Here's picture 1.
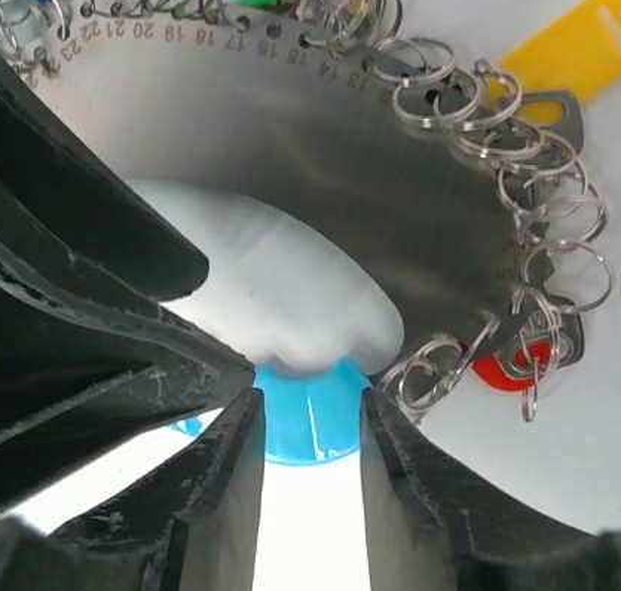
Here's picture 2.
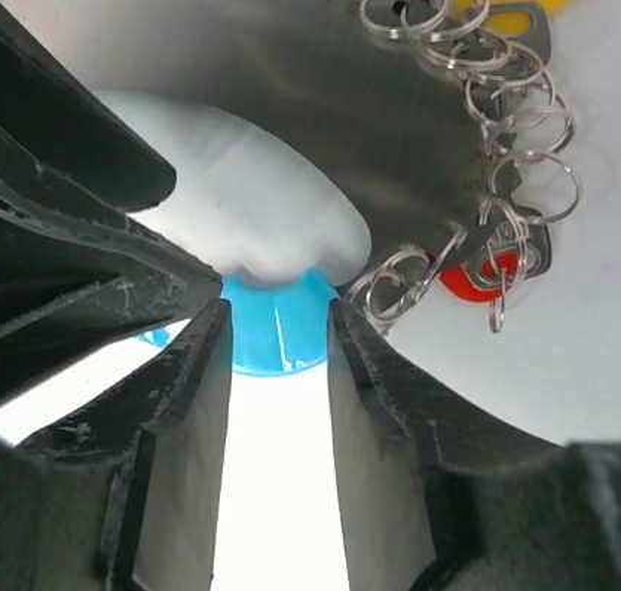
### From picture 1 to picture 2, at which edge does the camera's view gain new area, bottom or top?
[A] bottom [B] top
A

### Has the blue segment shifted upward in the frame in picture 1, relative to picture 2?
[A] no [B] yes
A

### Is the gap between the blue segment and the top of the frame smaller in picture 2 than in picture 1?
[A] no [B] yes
B

